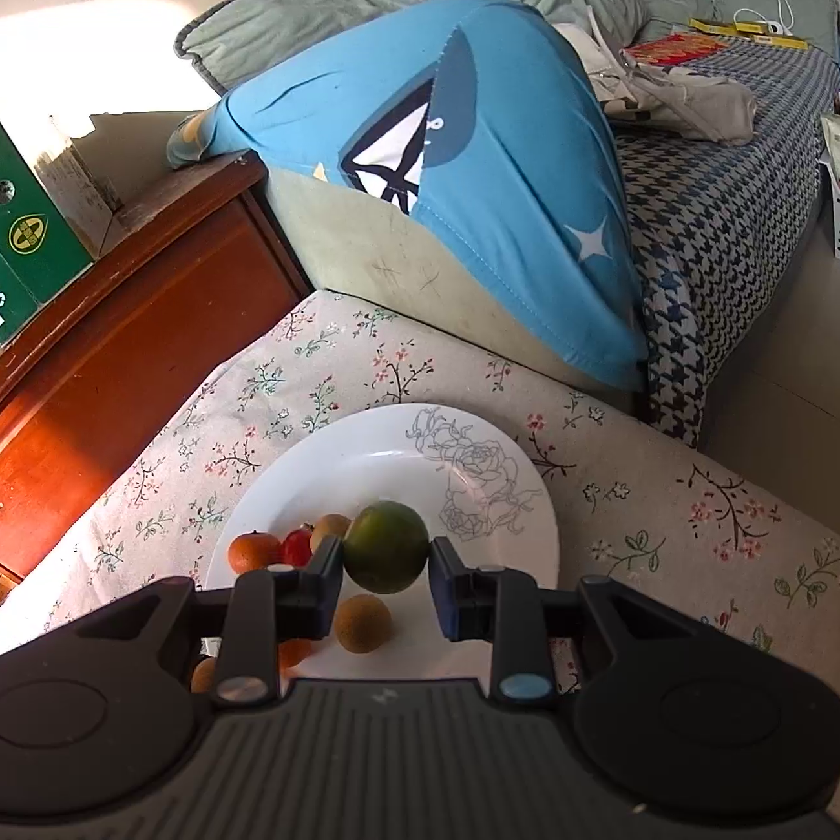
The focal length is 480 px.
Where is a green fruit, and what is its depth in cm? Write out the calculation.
Pixel: (388, 537)
Edge pixels: (371, 591), (400, 504)
Span in pixels = √((400 - 371)² + (591 - 504)²) = 92 px
Physical span ≈ 2.8 cm
Distance = focal length · physical span / span in pixels = 480 · 2.8 / 92 = 14.6 cm
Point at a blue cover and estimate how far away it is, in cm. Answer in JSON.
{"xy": [459, 112], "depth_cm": 17.6}
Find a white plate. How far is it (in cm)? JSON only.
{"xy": [477, 491], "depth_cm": 24.5}
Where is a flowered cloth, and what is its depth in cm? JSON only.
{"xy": [646, 512], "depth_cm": 20.4}
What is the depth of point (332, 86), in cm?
21.9
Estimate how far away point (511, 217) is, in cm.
20.2
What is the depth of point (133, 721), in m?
0.046
